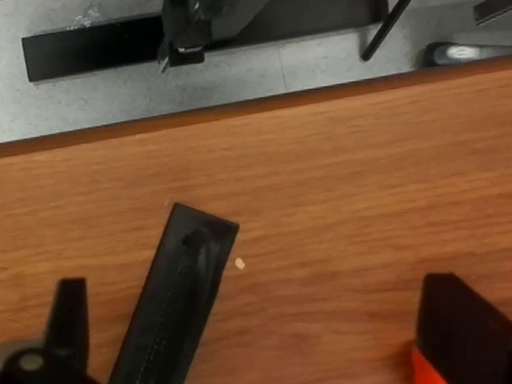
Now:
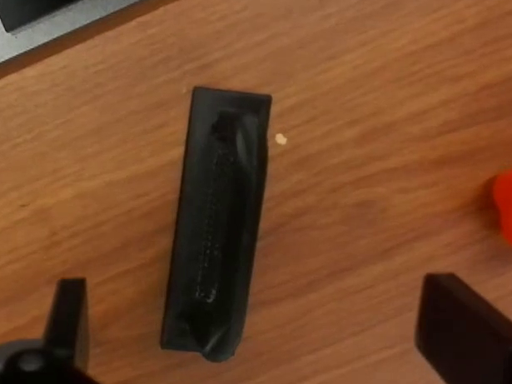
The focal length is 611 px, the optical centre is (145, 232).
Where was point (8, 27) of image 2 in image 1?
[32, 78]
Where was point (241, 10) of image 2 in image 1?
[229, 149]
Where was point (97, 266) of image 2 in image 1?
hidden
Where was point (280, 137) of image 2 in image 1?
[239, 262]
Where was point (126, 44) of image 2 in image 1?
[126, 154]
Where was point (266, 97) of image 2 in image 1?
[235, 225]
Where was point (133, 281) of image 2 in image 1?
hidden
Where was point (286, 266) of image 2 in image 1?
[222, 375]
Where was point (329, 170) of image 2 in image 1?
[276, 299]
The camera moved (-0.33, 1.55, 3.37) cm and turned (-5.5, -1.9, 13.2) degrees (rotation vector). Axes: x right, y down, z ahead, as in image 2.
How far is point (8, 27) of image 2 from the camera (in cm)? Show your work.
Match in image 1: (32, 78)
Lens distortion: small
With the camera's turn undone = (32, 78) rotated by (5.5, 1.9, -13.2) degrees = (10, 44)
Shift in y = 44 - 27 = 17 px
Pixels from centre = 44 - 232 = -188 px
Depth = (focal length * move down - pixels from centre * move ahead) / shift = (611 * 1.55 - (-188) * 3.37) / 17 = (947.05 - (-633.56)) / 17 = 1580.61 / 17 = 93.0 cm
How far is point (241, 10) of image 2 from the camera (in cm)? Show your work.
Match in image 1: (229, 149)
Lens distortion: small
With the camera's turn undone = (229, 149) rotated by (5.5, 1.9, -13.2) degrees = (223, 68)
Shift in y = 68 - 10 = 58 px
Pixels from centre = 68 - 232 = -164 px
Depth = (focal length * move down - pixels from centre * move ahead) / shift = (611 * 1.55 - (-164) * 3.37) / 58 = (947.05 - (-552.68)) / 58 = 1499.73 / 58 = 25.9 cm
